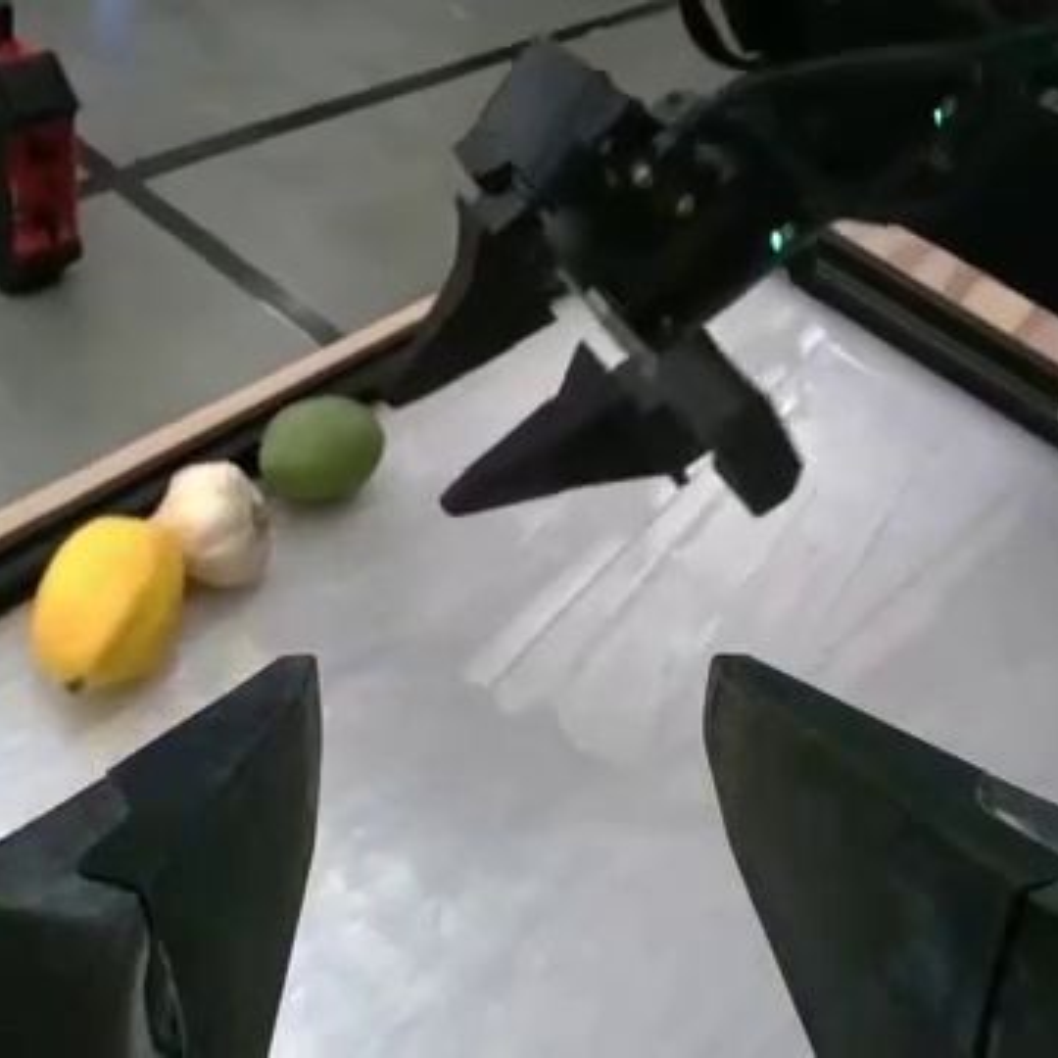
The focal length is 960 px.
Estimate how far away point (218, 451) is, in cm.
41.9
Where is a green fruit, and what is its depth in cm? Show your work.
Pixel: (321, 442)
Edges: (260, 449), (383, 449)
Span in pixels = 383 - 260 = 123 px
Physical span ≈ 5.3 cm
Distance from the camera = focal length · physical span / span in pixels = 960 · 5.3 / 123 = 41.4 cm
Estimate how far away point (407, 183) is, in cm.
228.4
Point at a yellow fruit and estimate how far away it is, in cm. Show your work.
Pixel: (107, 606)
Edges: (93, 690), (121, 519)
Span in pixels = √((121 - 93)² + (690 - 519)²) = 173 px
Physical span ≈ 6.2 cm
Distance from the camera = focal length · physical span / span in pixels = 960 · 6.2 / 173 = 34.4 cm
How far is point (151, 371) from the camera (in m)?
1.650
